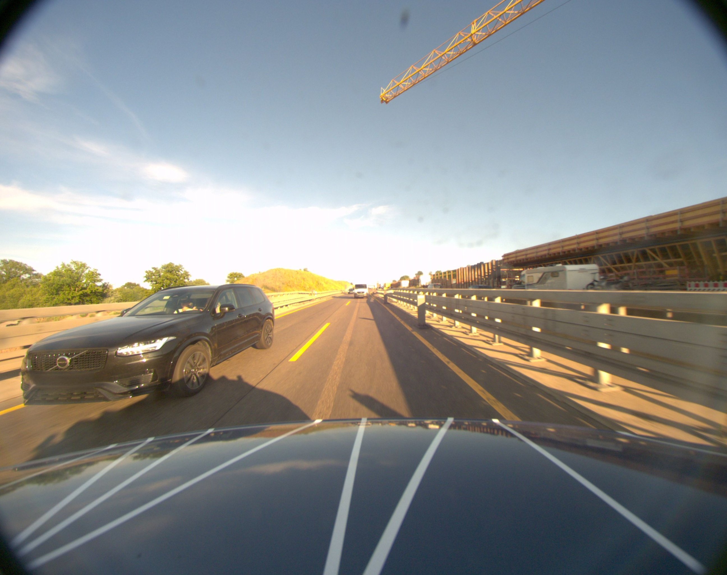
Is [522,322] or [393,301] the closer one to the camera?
[522,322]

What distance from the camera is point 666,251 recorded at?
57.9ft

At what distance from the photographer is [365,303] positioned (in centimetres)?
2473

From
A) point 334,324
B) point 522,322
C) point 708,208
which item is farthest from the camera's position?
point 708,208

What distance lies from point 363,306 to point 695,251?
23818 millimetres

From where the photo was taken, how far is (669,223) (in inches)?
622

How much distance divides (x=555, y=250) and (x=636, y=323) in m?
27.7

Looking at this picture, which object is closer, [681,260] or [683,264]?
[681,260]

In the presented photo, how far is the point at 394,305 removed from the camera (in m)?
20.4

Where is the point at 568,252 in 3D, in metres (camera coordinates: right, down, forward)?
(18.79, -3.49, 23.60)

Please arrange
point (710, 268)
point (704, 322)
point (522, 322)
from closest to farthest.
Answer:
point (704, 322) → point (522, 322) → point (710, 268)

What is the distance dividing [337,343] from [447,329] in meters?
4.12

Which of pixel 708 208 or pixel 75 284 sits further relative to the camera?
pixel 75 284

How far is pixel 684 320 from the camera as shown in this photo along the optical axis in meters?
2.46

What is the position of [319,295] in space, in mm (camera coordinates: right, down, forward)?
(-6606, 686, 36683)

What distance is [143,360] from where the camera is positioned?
11.0 ft

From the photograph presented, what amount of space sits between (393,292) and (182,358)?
2377 centimetres

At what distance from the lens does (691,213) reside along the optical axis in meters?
14.8

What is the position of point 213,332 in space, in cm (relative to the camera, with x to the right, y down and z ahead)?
(-269, 75, 452)

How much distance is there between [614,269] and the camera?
15511 millimetres

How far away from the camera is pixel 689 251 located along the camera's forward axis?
648 inches

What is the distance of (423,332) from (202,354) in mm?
6738

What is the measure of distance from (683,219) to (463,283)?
33.7 m
